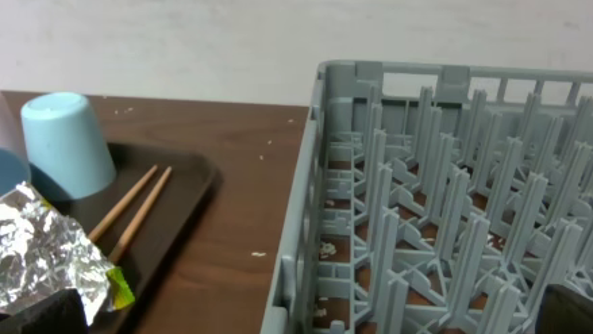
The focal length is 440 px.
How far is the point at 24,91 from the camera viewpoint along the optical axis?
661mm

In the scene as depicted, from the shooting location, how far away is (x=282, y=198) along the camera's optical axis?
424 mm

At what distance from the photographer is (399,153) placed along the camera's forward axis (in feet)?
1.499

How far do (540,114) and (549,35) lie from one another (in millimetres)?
184

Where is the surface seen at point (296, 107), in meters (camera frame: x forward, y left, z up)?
(0.611, -0.001, 0.083)

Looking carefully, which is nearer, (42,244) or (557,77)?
(42,244)

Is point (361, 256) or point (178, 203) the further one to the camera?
point (178, 203)

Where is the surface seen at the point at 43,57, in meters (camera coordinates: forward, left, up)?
(0.631, 0.357, 0.155)

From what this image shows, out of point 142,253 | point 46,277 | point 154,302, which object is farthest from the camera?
point 142,253

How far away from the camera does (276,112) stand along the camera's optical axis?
1.947ft

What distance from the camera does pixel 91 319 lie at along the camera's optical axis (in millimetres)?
273

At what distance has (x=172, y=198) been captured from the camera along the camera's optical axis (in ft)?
1.362

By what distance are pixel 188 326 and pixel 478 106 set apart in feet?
1.078

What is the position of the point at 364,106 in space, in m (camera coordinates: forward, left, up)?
(0.460, -0.072, 0.064)

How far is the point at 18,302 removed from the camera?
26.1cm

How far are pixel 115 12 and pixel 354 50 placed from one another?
1.049ft

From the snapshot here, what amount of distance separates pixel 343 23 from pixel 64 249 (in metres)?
0.417

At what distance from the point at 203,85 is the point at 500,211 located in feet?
1.397

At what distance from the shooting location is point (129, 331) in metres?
0.294

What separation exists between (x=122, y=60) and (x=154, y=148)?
0.670 feet

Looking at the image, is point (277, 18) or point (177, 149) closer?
point (177, 149)

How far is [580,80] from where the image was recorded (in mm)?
429

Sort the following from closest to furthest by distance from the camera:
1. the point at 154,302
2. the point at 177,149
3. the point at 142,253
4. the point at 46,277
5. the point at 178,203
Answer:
the point at 46,277 → the point at 154,302 → the point at 142,253 → the point at 178,203 → the point at 177,149
